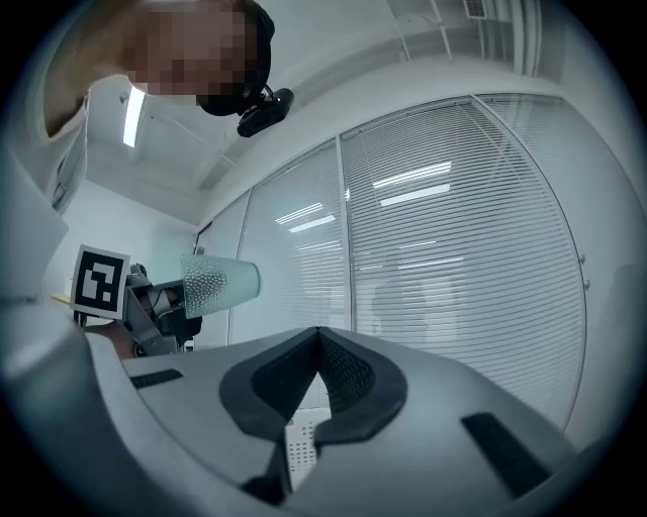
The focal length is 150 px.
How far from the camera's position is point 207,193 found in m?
2.951

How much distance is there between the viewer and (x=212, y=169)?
90.80 inches

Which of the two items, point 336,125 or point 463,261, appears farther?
point 336,125

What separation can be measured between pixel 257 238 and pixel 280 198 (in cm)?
38.6

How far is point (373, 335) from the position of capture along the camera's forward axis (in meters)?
0.583

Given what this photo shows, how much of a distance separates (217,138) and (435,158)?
2.875 meters

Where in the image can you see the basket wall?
[300,445]

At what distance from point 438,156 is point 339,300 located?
899mm

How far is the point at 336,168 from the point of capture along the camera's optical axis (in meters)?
0.944

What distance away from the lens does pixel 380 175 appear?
753 mm

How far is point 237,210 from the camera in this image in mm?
1626

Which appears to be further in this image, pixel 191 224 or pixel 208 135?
pixel 191 224

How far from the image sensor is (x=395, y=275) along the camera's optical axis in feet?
1.976

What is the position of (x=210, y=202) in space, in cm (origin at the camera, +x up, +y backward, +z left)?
(108.4, -258.2, 227.1)

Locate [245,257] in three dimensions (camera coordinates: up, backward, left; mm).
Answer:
(-16, -1238, 677)

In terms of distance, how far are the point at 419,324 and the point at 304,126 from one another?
1972 millimetres

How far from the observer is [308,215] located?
3.126 ft

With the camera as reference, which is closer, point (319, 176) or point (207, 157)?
point (319, 176)
